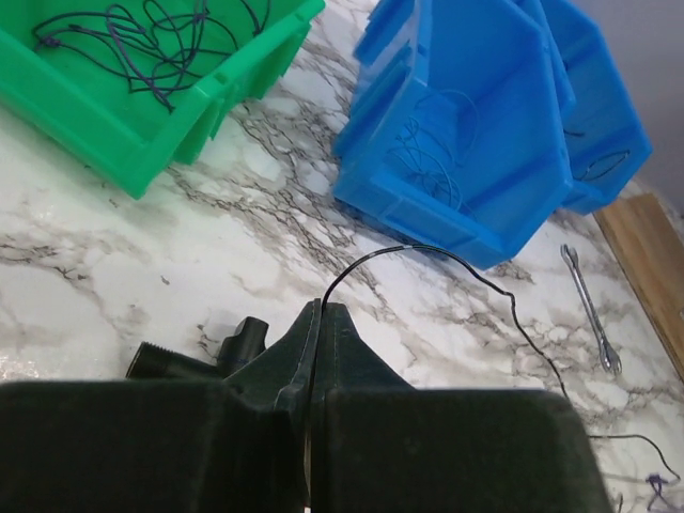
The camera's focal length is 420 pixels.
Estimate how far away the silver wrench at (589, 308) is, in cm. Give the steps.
Real span: about 15.2 cm
Edge pixels: (563, 244), (616, 374)
Span in pixels = sqrt((616 - 563)^2 + (374 - 244)^2) = 140 px
Distance from the camera = focal length * real span / span in pixels = 420 * 15.2 / 140 = 45.6 cm
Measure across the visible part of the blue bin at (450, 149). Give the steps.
Real span: about 17.5 cm
Edge pixels: (340, 134), (562, 134)
Span in pixels = 562 - 340 = 222 px
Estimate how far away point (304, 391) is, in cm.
7.3
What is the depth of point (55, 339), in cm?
20.1
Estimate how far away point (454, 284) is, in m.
0.367
